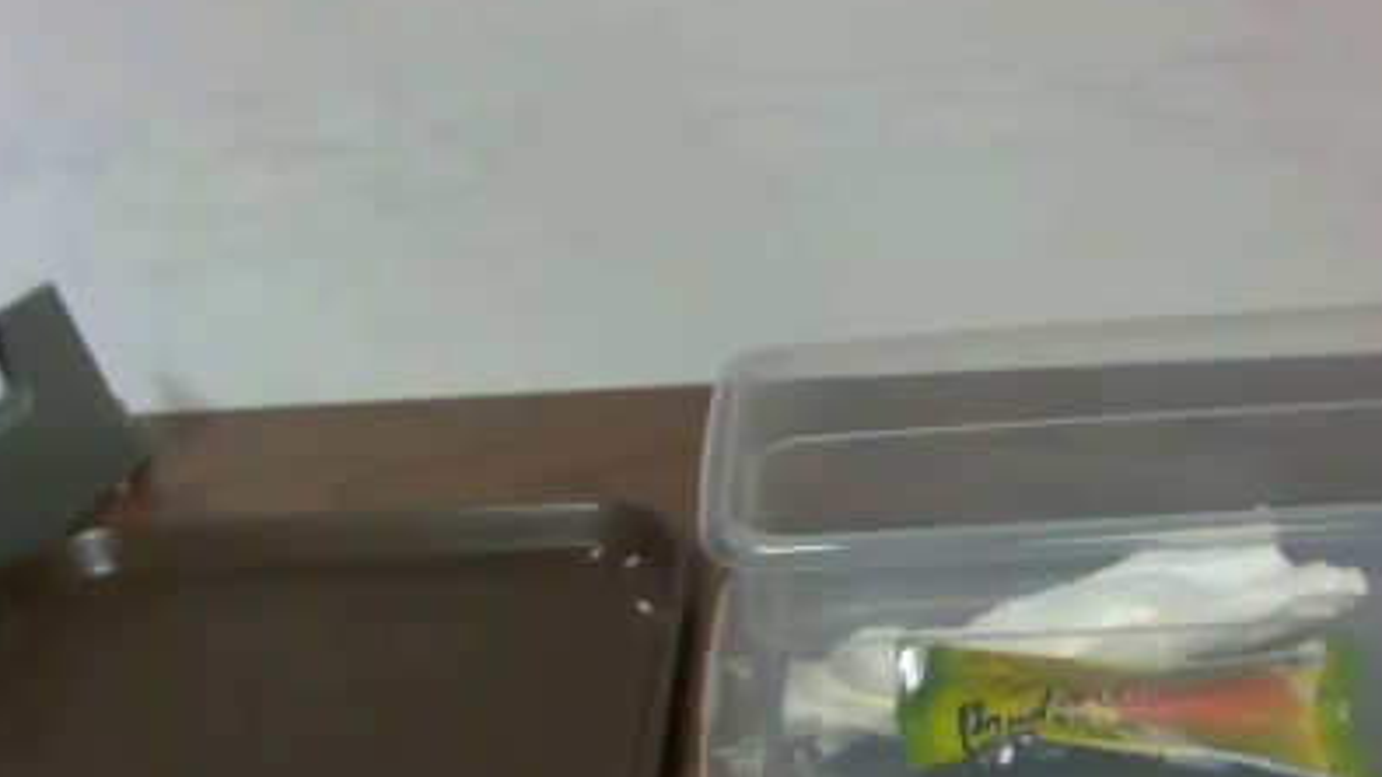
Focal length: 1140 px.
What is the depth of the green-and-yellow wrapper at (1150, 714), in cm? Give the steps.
True size ~ 13.3 cm
Endpoints: (897, 714), (1348, 714)
Apparent size = 1348 - 897 = 451 px
Distance from the camera = focal length * true size / apparent size = 1140 * 13.3 / 451 = 33.6 cm
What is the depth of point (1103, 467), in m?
0.400
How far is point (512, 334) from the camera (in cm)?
61.3
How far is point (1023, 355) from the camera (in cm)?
37.8
